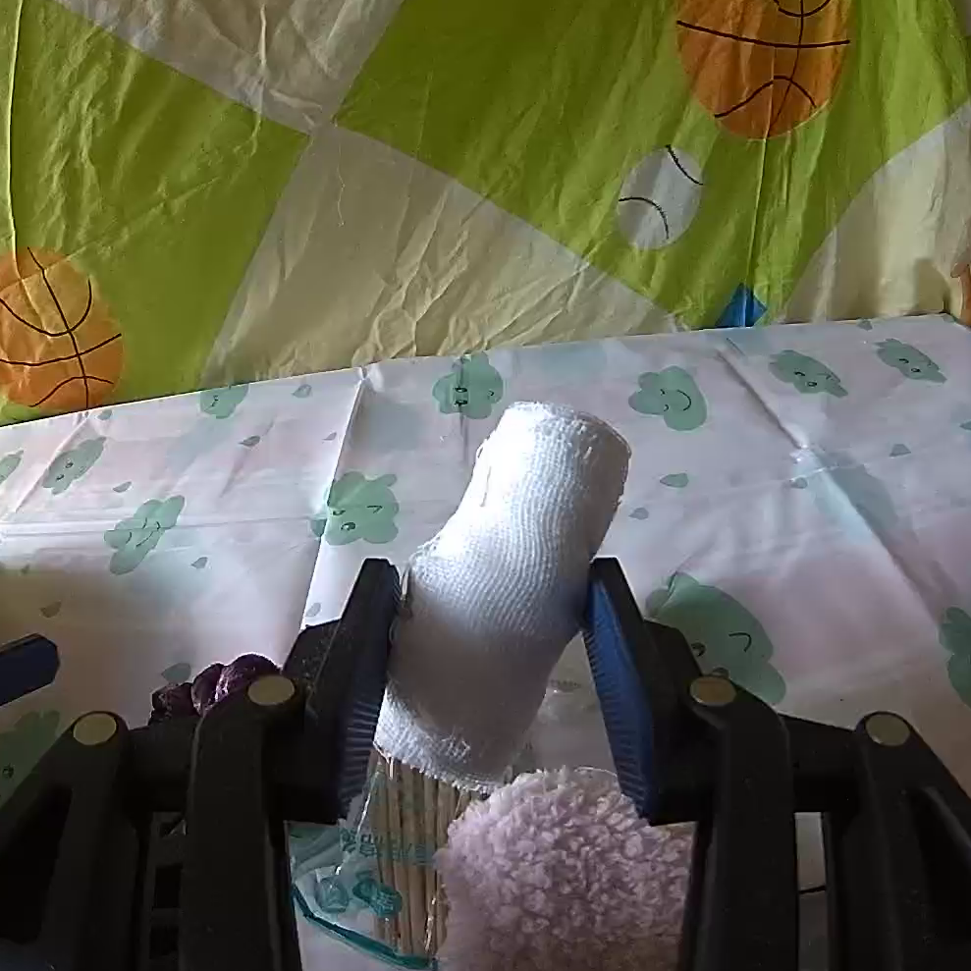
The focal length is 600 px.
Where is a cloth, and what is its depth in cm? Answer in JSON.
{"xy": [498, 587], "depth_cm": 10.0}
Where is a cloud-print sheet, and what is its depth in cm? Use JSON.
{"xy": [923, 534], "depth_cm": 21.0}
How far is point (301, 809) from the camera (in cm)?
6.1
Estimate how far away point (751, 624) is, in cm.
19.3
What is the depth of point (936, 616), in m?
0.174
